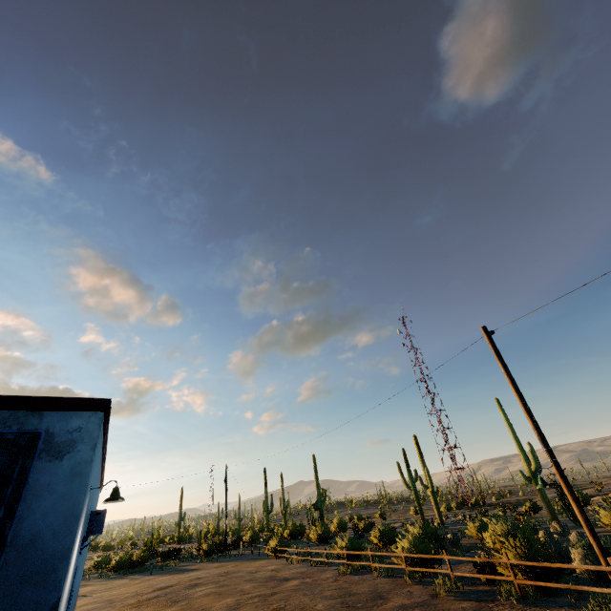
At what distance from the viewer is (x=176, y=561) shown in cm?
3284

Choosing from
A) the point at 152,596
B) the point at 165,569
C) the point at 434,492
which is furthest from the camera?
the point at 434,492

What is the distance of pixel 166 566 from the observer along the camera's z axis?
95.3ft

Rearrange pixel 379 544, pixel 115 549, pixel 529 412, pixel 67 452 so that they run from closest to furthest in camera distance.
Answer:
1. pixel 67 452
2. pixel 529 412
3. pixel 379 544
4. pixel 115 549

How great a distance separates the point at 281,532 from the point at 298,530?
6.67m

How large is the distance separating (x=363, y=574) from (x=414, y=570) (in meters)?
3.74

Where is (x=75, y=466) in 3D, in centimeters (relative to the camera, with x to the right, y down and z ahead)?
(-425, 298, 566)

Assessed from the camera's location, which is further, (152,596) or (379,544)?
(379,544)

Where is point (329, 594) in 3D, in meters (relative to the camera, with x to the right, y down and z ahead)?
(0.94, 11.12, 11.77)

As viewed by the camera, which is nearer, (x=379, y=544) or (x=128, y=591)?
(x=128, y=591)

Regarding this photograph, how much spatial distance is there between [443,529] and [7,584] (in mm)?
39586

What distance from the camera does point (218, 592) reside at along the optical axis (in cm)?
1468

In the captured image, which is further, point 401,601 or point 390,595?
point 390,595

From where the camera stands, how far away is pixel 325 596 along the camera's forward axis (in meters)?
11.5

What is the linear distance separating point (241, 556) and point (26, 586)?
112 feet

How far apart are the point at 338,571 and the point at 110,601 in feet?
40.7

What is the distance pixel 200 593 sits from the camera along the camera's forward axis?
15.0 m

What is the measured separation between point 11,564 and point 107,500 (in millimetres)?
2013

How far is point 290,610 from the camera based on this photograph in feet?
33.3

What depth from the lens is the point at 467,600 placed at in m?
9.28

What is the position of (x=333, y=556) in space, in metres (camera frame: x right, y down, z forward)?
(1.91, 17.03, 20.77)

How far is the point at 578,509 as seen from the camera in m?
8.07

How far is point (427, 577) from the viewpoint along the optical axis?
13.1 meters
